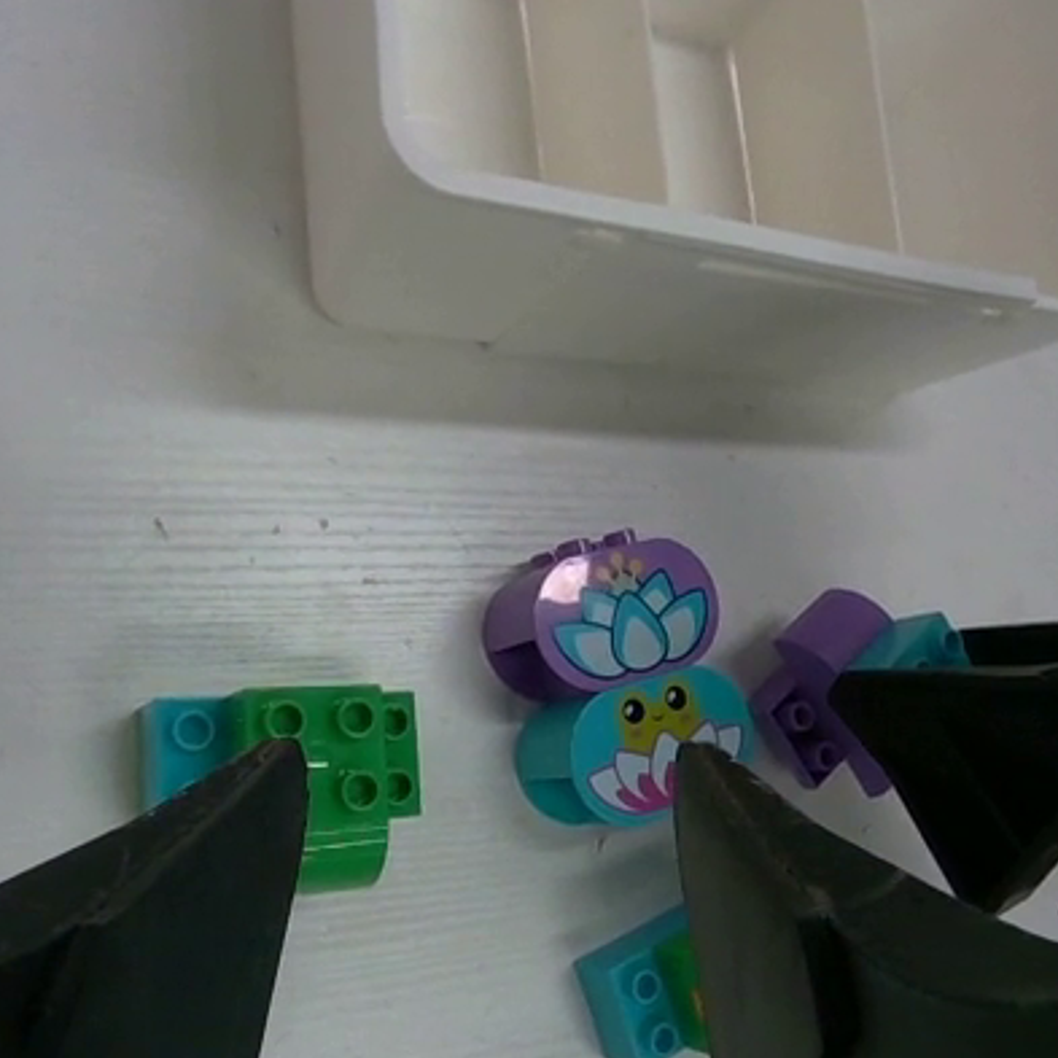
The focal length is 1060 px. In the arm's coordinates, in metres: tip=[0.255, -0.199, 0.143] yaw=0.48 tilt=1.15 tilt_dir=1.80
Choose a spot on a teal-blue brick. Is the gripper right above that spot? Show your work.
Teal-blue brick: pixel (620, 975)
Going straight down, the gripper lands at: (325, 794)
Gap right in the picture ≈ 0.096 m
Gap up in the picture ≈ -0.047 m
Picture right, in the arm's axes = (cos(yaw), sin(yaw)) = (cos(0.48), sin(0.48)) = (0.887, 0.462)
Picture up, in the arm's axes = (-sin(yaw), cos(yaw)) = (-0.462, 0.887)
Move = gap right × picture right + gap up × picture up = 0.096 × (0.887, 0.462) + (-0.047) × (-0.462, 0.887) = (0.107, 0.003) m
Target = tip + move = (0.255, -0.199) + (0.107, 0.003) = (0.362, -0.196) m
Length of the move = √(0.107² + 0.003²) = 0.107 m
Lined up (within 0.02 m)? 0.107 ≥ 0.02, so no
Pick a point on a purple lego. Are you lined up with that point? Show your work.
Purple lego: pixel (607, 612)
Going straight down, the gripper lands at: (325, 794)
Gap right in the picture ≈ 0.084 m
Gap up in the picture ≈ 0.053 m
Picture right, in the arm's axes = (cos(yaw), sin(yaw)) = (cos(0.48), sin(0.48)) = (0.887, 0.462)
Picture up, in the arm's axes = (-sin(yaw), cos(yaw)) = (-0.462, 0.887)
Move = gap right × picture right + gap up × picture up = 0.084 × (0.887, 0.462) + 0.053 × (-0.462, 0.887) = (0.050, 0.086) m
Target = tip + move = (0.255, -0.199) + (0.050, 0.086) = (0.305, -0.113) m
Length of the move = √(0.050² + 0.086²) = 0.099 m
Lined up (within 0.02 m)? 0.099 ≥ 0.02, so no
